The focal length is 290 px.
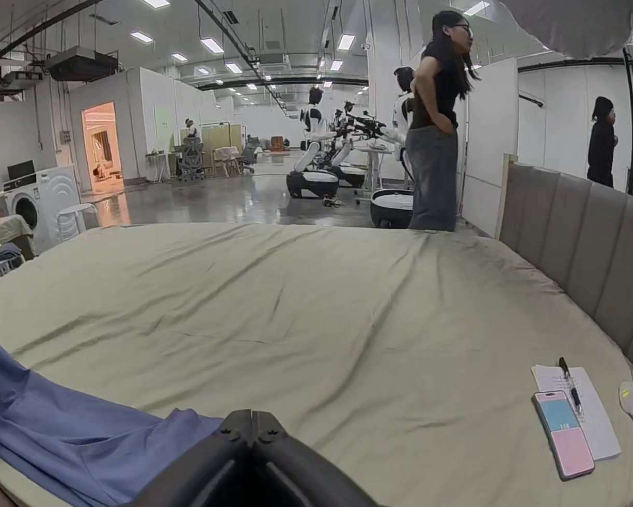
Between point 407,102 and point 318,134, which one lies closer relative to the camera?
point 407,102

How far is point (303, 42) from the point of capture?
7.594 metres

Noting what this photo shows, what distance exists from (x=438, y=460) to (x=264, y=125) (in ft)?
28.012

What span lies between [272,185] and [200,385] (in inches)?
208.41

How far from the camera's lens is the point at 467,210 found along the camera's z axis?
322.5 centimetres

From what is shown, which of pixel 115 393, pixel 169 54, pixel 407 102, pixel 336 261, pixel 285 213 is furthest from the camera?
pixel 169 54

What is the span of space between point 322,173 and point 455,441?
4049mm

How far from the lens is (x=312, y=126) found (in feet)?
12.513

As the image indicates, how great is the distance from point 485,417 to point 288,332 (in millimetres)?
346

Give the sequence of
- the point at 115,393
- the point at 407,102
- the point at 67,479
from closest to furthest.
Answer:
the point at 67,479 → the point at 115,393 → the point at 407,102

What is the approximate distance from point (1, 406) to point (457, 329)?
0.791 metres

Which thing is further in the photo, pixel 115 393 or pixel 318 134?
pixel 318 134

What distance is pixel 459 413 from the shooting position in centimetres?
34.1

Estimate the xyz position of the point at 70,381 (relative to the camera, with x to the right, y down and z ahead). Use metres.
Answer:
(-0.363, 0.189, 0.302)

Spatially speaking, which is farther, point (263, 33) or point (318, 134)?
point (263, 33)

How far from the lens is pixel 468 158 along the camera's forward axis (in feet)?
10.210

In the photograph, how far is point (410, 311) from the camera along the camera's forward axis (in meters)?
0.583

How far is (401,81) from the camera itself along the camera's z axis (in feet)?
8.013

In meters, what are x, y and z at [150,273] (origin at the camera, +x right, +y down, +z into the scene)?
(-0.429, 0.044, 0.679)

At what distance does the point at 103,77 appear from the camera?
17.745 ft

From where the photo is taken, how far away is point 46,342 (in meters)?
0.368

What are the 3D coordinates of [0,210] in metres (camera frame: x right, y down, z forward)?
(-3.166, -0.604, 1.774)

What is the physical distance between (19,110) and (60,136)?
145.4cm
